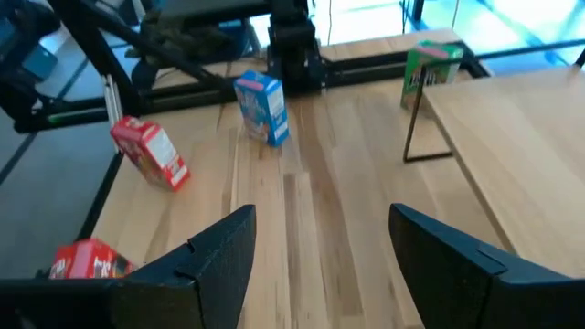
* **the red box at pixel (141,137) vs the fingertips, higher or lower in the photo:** higher
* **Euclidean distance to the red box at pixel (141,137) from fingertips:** 15.6 inches
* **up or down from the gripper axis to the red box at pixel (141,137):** down
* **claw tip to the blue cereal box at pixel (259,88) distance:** 15.3 inches
